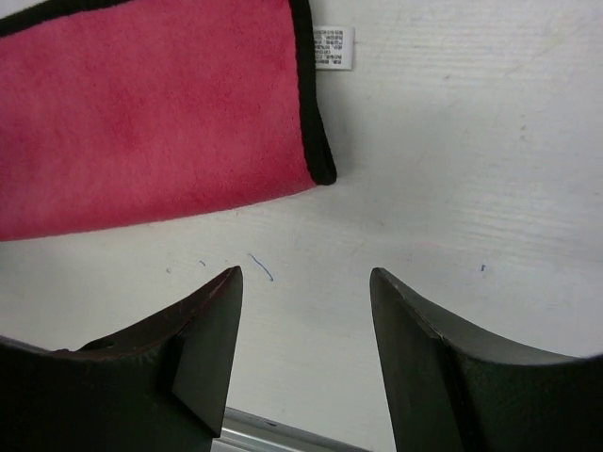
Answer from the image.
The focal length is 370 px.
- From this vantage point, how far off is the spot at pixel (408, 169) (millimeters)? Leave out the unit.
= 202
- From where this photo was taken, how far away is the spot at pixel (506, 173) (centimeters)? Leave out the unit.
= 18.9
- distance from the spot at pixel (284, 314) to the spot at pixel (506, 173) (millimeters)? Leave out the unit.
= 162
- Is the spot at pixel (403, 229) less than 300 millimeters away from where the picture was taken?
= yes
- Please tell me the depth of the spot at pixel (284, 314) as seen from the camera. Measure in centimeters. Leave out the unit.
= 25.6
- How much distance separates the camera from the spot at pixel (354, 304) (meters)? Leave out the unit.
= 0.239
